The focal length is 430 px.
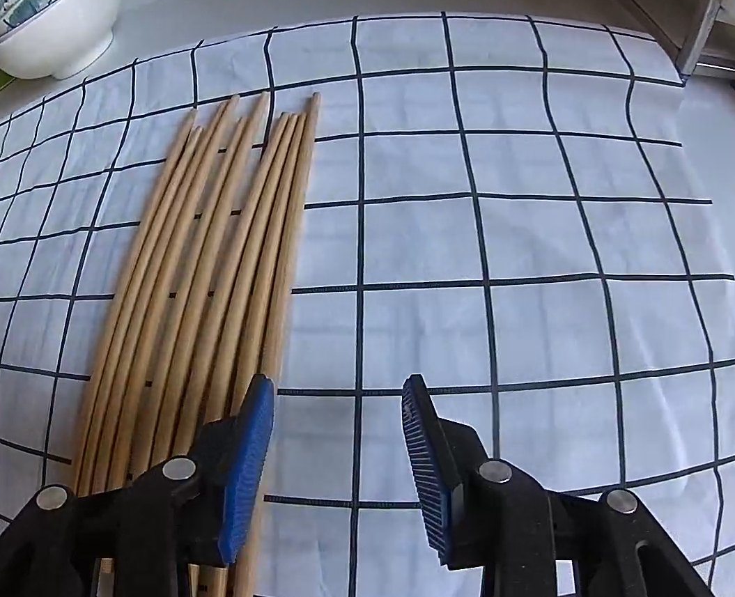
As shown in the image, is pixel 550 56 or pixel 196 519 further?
pixel 550 56

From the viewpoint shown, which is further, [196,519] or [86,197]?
[86,197]

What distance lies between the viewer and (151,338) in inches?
6.23

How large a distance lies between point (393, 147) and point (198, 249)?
9.8cm

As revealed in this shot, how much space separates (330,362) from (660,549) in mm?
121

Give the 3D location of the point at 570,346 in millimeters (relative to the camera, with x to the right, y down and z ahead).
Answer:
(74, 17, 142)

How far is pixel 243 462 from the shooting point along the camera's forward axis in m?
0.084

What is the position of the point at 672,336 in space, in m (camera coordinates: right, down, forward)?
(0.121, 0.015, 0.137)

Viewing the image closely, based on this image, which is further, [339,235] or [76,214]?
[76,214]

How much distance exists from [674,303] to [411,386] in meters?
0.118

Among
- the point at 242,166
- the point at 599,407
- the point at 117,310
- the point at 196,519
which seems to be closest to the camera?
the point at 196,519

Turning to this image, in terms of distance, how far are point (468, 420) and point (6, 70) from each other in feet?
1.320

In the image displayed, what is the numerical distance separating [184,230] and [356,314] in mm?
86

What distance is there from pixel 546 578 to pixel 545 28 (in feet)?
0.753

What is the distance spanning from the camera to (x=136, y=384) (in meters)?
0.150

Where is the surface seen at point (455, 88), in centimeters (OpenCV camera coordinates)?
(4.5, -10.4, 19.2)

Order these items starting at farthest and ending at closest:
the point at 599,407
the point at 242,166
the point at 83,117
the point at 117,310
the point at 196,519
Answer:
the point at 83,117 > the point at 242,166 > the point at 117,310 > the point at 599,407 > the point at 196,519

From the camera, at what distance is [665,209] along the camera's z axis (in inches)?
6.27

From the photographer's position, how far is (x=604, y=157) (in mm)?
174

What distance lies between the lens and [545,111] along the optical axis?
18.7cm

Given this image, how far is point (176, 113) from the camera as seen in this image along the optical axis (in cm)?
21.1

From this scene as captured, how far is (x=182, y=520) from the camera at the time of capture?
0.067 meters

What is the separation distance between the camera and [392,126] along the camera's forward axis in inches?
7.53
